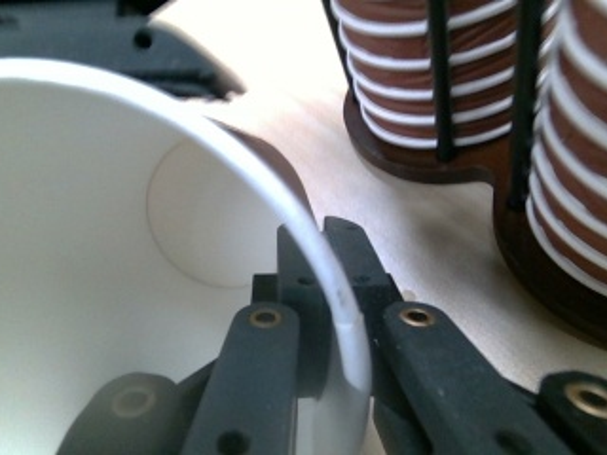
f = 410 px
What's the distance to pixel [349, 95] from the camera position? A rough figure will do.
Roughly 0.23m
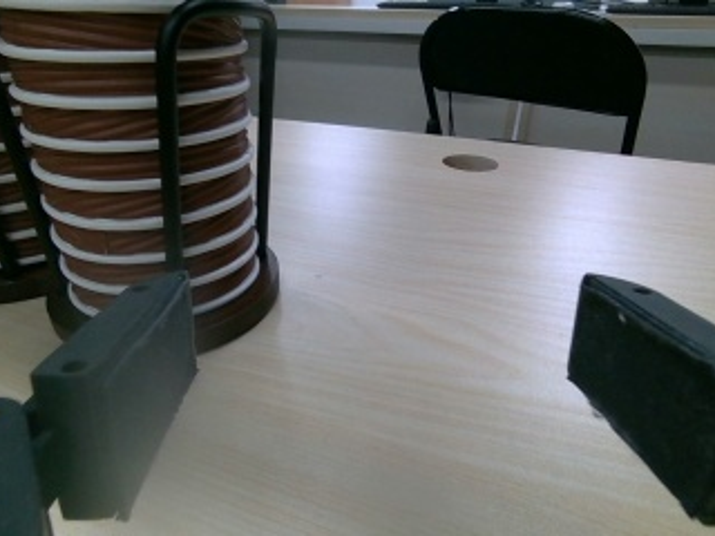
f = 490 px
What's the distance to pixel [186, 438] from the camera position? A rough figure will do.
Roughly 0.16m
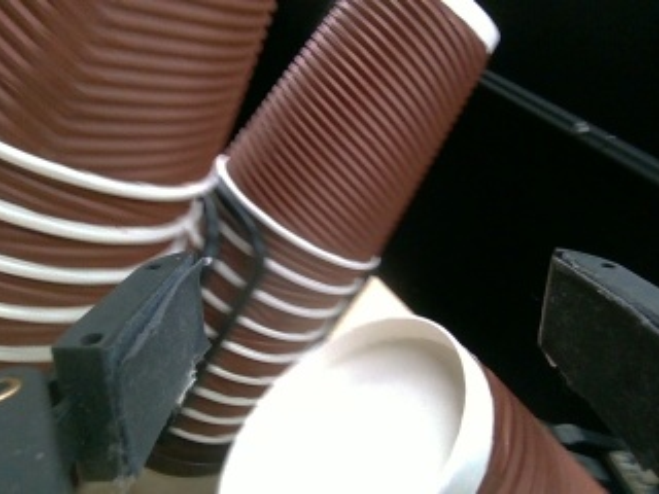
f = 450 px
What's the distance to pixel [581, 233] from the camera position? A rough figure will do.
Roughly 1.06m
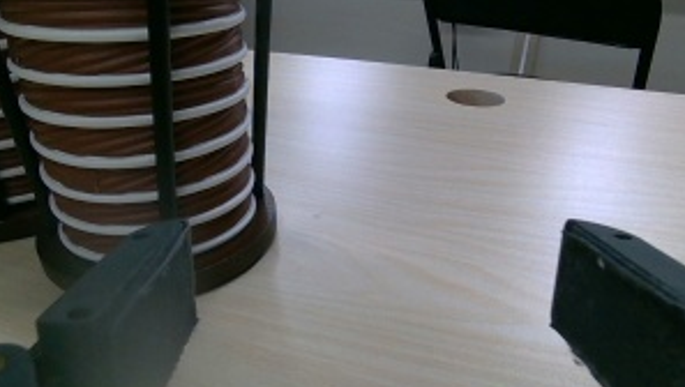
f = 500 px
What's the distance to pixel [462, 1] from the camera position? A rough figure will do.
Roughly 1.02m
